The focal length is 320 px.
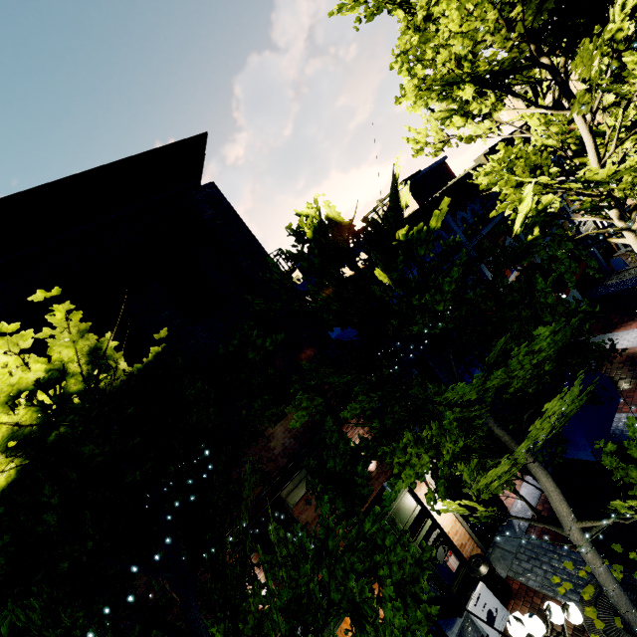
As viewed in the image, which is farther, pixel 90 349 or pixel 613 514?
pixel 613 514

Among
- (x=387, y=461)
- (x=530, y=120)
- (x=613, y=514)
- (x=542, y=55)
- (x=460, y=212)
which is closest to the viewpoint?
(x=387, y=461)

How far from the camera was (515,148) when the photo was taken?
35.1 feet

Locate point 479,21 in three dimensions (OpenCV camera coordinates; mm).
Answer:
(4471, -8264, 8859)

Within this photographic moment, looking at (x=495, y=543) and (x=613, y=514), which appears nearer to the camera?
(x=613, y=514)

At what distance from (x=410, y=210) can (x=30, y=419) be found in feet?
180

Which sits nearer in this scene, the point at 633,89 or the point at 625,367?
the point at 633,89

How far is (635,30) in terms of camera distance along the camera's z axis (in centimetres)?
780

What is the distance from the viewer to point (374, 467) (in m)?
8.34

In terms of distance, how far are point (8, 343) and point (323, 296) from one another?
4055 mm

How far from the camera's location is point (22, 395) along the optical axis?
8.91ft

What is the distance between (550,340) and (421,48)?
32.5ft

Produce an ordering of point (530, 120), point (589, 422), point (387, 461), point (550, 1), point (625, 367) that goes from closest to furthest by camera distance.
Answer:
point (387, 461) → point (589, 422) → point (550, 1) → point (530, 120) → point (625, 367)

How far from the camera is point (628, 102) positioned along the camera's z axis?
823 cm

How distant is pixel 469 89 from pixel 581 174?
4062mm

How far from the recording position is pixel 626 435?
9695 mm

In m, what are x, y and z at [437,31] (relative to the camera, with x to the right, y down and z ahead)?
(3.50, -8.45, 9.37)

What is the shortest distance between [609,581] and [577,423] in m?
3.01

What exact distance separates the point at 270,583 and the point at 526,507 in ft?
33.3

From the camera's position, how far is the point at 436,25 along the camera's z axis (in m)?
11.0

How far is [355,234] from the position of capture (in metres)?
5.08

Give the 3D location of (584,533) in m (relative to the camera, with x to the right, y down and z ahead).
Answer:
(5.17, 4.19, 6.19)

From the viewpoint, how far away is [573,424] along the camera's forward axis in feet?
21.5
